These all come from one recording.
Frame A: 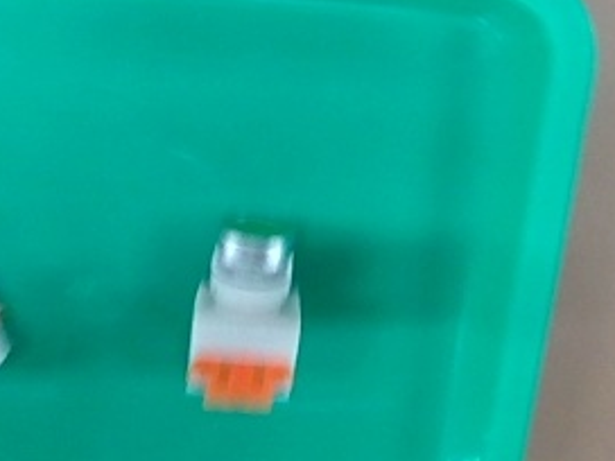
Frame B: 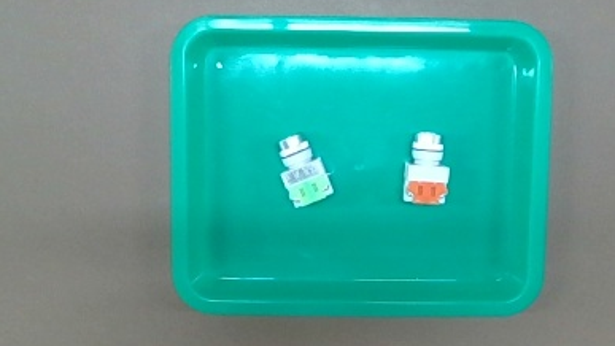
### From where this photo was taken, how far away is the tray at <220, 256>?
57.0 centimeters.

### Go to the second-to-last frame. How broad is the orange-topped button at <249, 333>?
3.7 centimeters.

